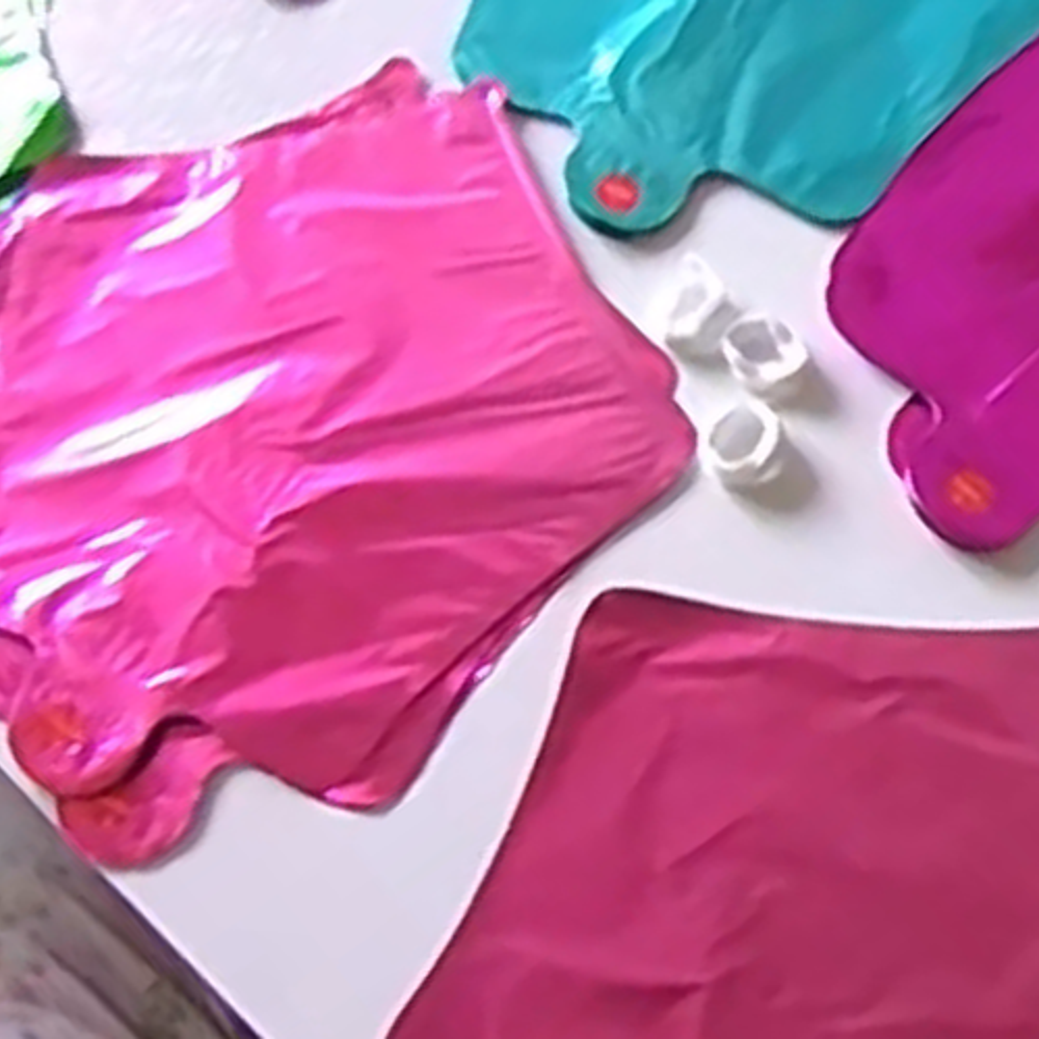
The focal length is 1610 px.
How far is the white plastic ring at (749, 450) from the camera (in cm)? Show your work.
Endpoints: (744, 399), (744, 490)
Actual size ≈ 2.9 cm
Size in pixels = 490 − 399 = 91 px
Depth = focal length × actual size / size in pixels = 1610 × 2.9 / 91 = 51.3 cm
